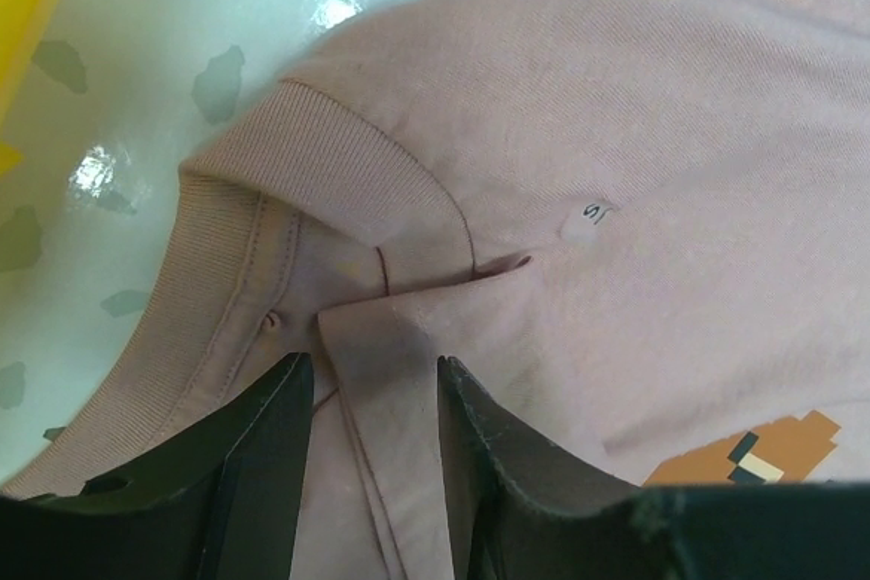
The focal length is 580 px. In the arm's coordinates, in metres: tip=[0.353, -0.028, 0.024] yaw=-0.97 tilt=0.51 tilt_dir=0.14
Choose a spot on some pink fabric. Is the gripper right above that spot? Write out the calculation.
Pink fabric: pixel (576, 173)
Going straight down, the gripper lands at: (367, 352)
Gap right in the picture ~ 0.054 m
Gap up in the picture ~ 0.047 m
Picture right, in the arm's axes = (cos(yaw), sin(yaw)) = (cos(-0.97), sin(-0.97)) = (0.565, -0.825)
Picture up, in the arm's axes = (-sin(yaw), cos(yaw)) = (0.825, 0.565)
Move = gap right * picture right + gap up * picture up = 0.054 * (0.565, -0.825) + 0.047 * (0.825, 0.565) = (0.069, -0.018) m
New position = tip + move = (0.353, -0.028) + (0.069, -0.018) = (0.422, -0.046) m
Length of the move = sqrt(0.069**2 + (-0.018)**2) = 0.071 m
Lined up (within 0.02 m)? 0.071 >= 0.02, so no
